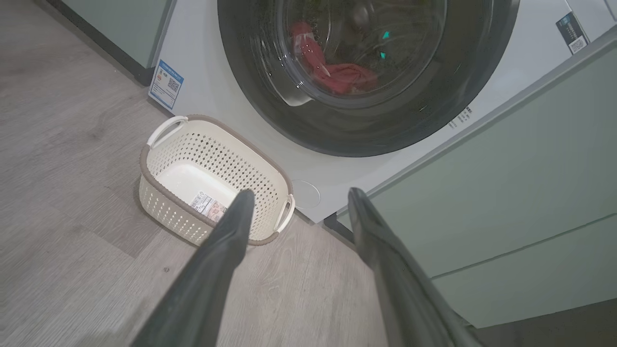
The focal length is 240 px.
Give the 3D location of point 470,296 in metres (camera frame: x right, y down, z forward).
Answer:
(0.611, 0.431, 0.878)

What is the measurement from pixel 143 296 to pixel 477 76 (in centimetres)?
72.3

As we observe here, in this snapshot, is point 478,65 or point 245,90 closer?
point 478,65

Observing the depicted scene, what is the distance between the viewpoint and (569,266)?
680 millimetres

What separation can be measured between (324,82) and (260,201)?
0.363 metres

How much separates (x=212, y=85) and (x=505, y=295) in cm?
118.3

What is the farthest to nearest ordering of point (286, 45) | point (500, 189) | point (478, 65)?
point (500, 189) > point (286, 45) > point (478, 65)

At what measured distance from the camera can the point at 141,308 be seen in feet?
1.365

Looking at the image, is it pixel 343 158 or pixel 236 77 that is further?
pixel 343 158

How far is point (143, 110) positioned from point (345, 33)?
57.4 centimetres

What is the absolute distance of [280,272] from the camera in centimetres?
64.7

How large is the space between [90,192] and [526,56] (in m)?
0.862

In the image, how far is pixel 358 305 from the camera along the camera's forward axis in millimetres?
764

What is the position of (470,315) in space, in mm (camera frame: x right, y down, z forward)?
(670, 557, 961)

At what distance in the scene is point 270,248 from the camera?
66.6 cm

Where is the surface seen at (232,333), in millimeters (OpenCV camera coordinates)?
(-164, 318, 490)

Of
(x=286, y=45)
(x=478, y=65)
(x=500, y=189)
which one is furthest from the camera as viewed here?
(x=500, y=189)

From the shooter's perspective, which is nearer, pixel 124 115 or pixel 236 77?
pixel 236 77

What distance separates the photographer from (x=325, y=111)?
525 millimetres

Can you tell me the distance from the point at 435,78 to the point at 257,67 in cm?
34.9

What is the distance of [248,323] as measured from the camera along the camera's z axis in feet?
1.710

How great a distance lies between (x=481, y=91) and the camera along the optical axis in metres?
0.447

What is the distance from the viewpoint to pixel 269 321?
21.81 inches
